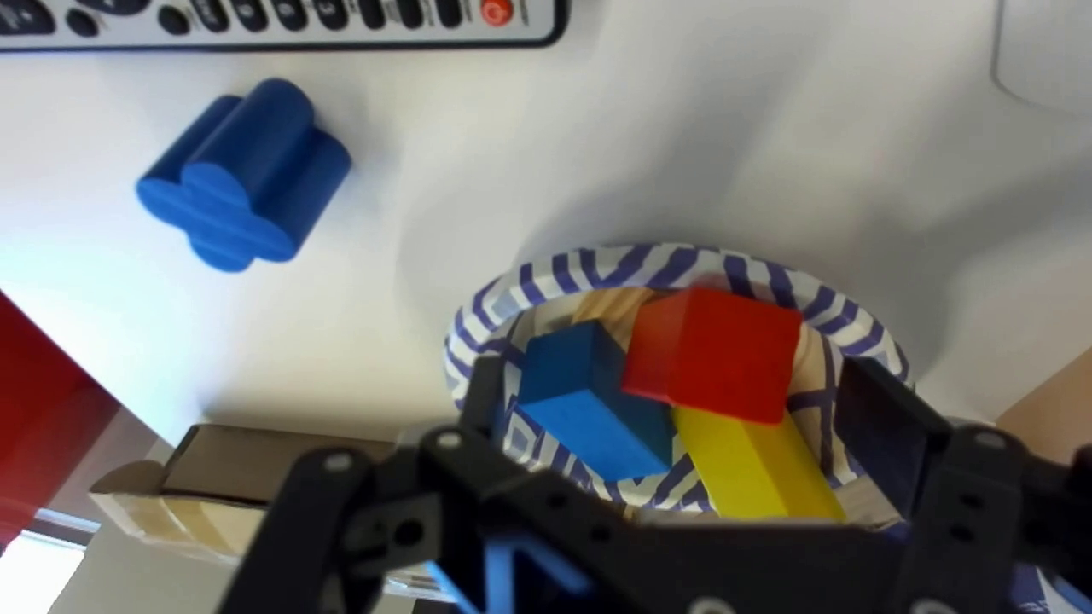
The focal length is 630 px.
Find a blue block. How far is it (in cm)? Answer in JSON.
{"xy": [596, 410], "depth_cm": 19.5}
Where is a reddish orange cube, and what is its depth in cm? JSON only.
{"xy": [717, 354], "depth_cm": 13.7}
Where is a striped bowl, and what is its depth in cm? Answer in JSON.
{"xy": [640, 265], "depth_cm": 14.8}
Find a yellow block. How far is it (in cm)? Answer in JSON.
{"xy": [752, 470], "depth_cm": 20.3}
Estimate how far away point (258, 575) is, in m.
0.08
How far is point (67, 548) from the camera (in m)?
2.26
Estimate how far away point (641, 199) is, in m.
0.19
